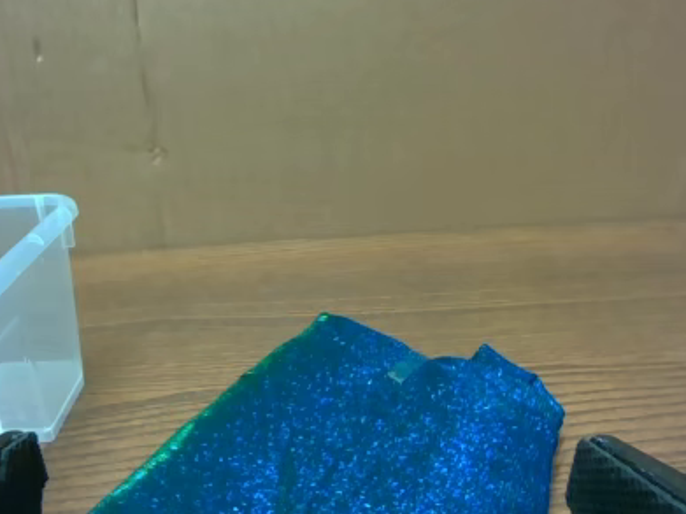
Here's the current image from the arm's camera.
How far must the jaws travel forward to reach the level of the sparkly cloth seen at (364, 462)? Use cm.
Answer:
14.8 cm.
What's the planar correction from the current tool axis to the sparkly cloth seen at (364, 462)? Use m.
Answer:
Right 0.029 m, down 0.145 m.
